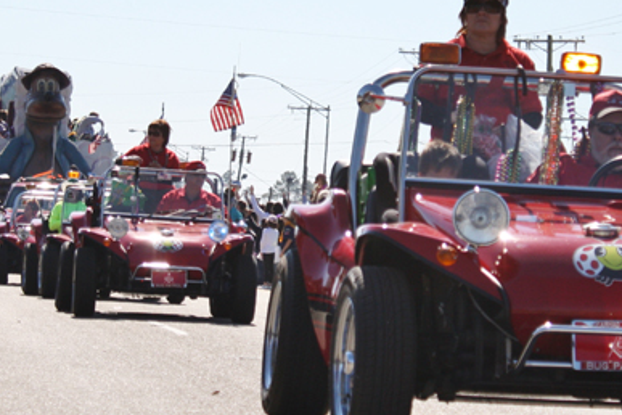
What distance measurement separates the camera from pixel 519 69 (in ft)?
23.9

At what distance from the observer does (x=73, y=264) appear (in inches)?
647

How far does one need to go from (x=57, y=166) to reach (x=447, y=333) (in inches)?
1137

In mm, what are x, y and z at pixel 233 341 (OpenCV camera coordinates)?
(-644, 1122, 13039)

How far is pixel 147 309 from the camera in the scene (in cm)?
1825

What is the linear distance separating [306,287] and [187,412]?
863mm

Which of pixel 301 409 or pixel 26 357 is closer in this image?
pixel 301 409

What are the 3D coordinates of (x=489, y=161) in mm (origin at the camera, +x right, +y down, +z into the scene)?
(815, -209, 7056)

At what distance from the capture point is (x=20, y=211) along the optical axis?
2548 centimetres

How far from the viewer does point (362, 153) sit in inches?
291

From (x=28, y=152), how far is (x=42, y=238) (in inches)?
546

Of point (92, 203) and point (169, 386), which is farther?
point (92, 203)

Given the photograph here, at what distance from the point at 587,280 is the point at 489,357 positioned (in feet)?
1.56

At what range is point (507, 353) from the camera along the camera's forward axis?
5867 mm

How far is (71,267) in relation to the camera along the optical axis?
659 inches

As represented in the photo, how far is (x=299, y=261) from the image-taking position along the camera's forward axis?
24.2ft

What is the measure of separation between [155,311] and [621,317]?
1249cm

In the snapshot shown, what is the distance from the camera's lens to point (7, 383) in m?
8.61

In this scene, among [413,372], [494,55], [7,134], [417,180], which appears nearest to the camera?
[413,372]

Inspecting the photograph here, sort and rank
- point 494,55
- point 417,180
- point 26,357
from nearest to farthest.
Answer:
1. point 417,180
2. point 494,55
3. point 26,357

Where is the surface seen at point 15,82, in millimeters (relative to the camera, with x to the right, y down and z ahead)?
(-7021, -2963, 37099)

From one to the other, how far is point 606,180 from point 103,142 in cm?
3217

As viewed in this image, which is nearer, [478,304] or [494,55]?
[478,304]
